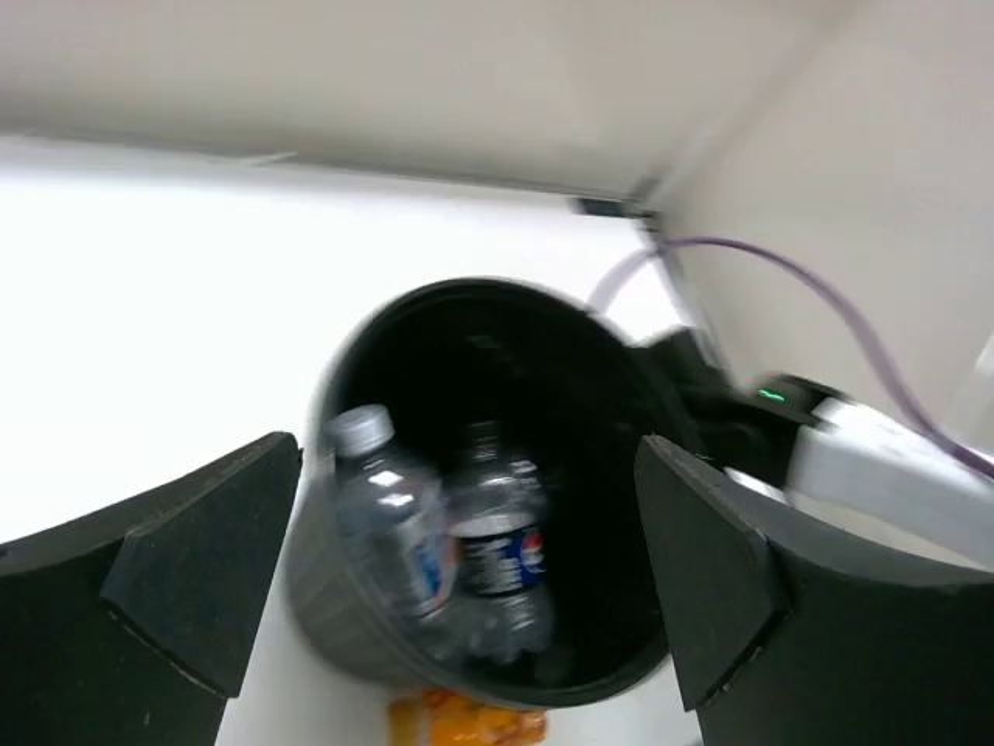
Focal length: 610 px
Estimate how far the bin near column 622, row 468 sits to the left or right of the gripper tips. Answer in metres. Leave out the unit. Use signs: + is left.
-0.098
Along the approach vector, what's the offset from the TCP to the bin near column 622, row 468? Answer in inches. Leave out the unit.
5.4
